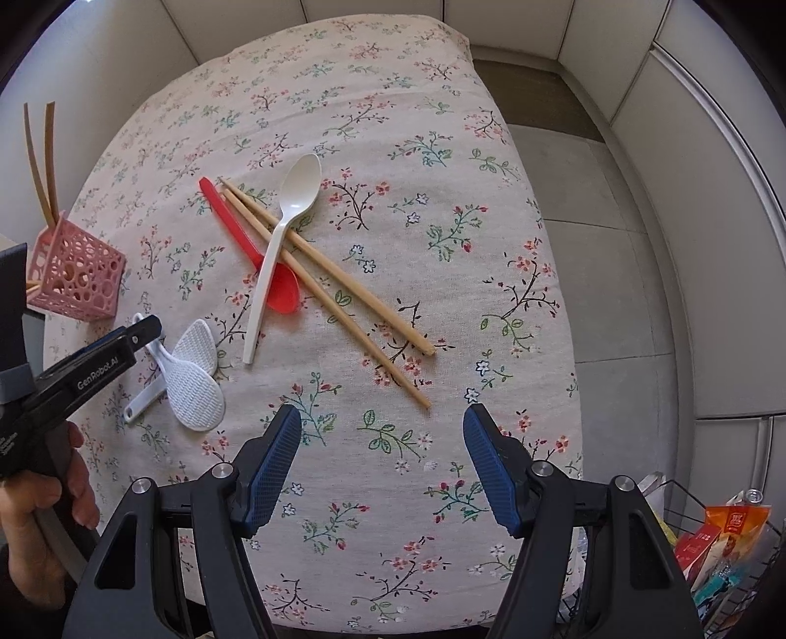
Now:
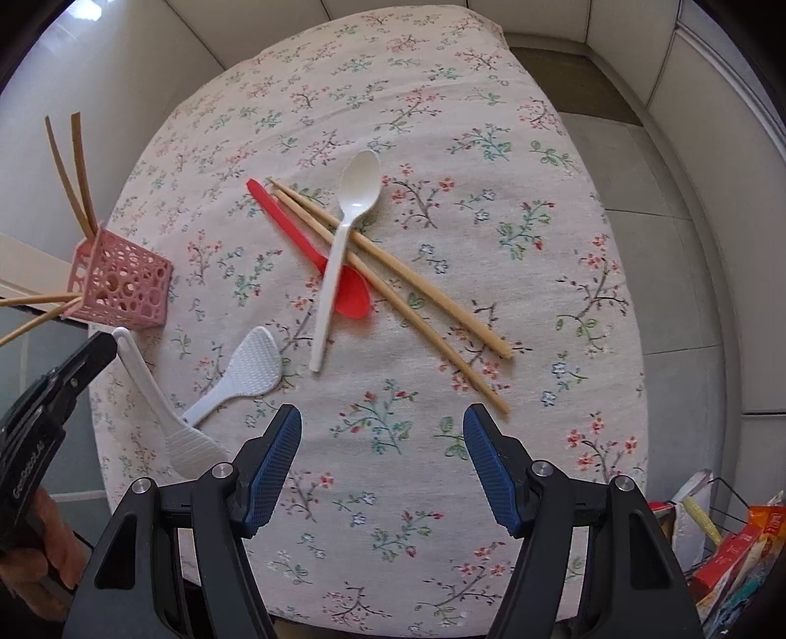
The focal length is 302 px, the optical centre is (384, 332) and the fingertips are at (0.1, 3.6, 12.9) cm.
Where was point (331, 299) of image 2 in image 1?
[264, 294]
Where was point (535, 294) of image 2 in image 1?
[460, 294]
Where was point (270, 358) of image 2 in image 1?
[207, 350]
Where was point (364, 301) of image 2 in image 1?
[294, 297]
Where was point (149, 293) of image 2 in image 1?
[102, 284]
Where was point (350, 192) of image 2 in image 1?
[290, 194]
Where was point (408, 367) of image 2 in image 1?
[333, 361]
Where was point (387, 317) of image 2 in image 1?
[316, 313]
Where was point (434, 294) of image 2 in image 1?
[360, 292]
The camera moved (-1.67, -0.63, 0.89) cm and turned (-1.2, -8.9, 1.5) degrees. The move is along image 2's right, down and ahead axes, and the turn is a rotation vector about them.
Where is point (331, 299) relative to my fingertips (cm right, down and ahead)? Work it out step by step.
Match in image 1: (264, 294)
Lens distortion: too large to triangulate
Depth ≈ 18.9 cm
Right of the camera = (x - centre x) · depth / focal length = (331 - 384) · 18.9 / 302 = -3.3 cm
Down from the camera = (y - centre y) · depth / focal length = (299 - 332) · 18.9 / 302 = -2.1 cm
Offset = (right, down, depth) - fingertips = (-3.3, -2.1, 18.9) - (0.1, 3.6, 12.9) = (-3.4, -5.7, 6.0) cm
Is that point where the fingertips would close? no
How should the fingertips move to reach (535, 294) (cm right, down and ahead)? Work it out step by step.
Match in image 1: (460, 294)
Lens distortion: too large to triangulate
Depth ≈ 16.7 cm
Right of the camera ≈ 9.3 cm
Down from the camera ≈ -2.3 cm
Offset = (right, down, depth) - fingertips = (9.3, -2.3, 16.7) - (0.1, 3.6, 12.9) = (9.2, -5.9, 3.8) cm
Is that point where the fingertips would close? no
